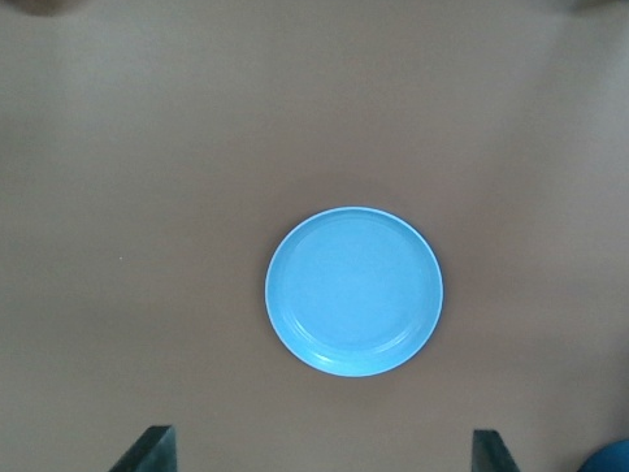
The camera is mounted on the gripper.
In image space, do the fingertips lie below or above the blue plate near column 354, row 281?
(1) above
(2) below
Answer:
2
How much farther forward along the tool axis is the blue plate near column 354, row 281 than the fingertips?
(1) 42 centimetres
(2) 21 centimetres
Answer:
1
